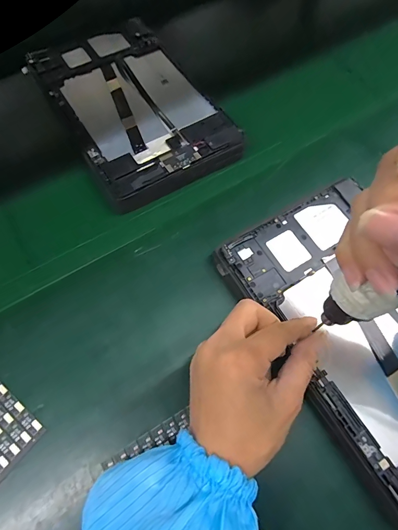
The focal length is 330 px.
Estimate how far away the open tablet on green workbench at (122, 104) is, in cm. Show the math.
Opposite edges: (91, 36), (185, 185)
Actual size: about 20.0 cm
Size in the image = sqrt((185 - 91)^2 + (185 - 36)^2) = 176 px
Distance from the camera = focal length * actual size / size in the image = 330 * 20.0 / 176 = 37.5 cm
